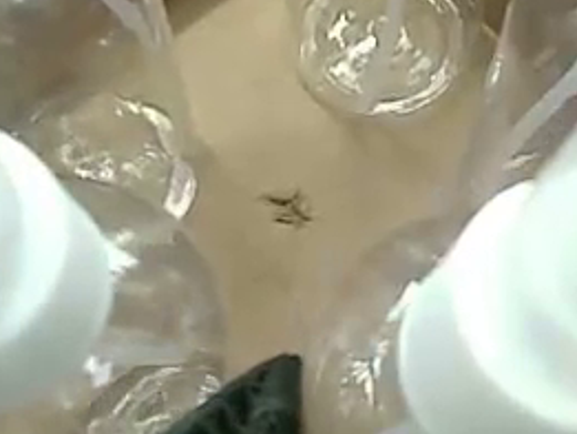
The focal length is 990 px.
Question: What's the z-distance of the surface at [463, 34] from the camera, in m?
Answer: 0.203 m.

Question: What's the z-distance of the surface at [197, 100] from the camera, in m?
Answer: 0.224 m.

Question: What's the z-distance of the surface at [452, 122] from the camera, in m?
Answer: 0.220 m.

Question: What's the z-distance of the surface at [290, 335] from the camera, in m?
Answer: 0.205 m.

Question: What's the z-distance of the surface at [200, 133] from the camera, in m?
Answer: 0.221 m.

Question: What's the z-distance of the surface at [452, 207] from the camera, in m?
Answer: 0.212 m.

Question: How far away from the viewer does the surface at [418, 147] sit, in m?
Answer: 0.218 m.

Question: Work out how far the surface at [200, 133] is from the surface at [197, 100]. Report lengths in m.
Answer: 0.008 m.

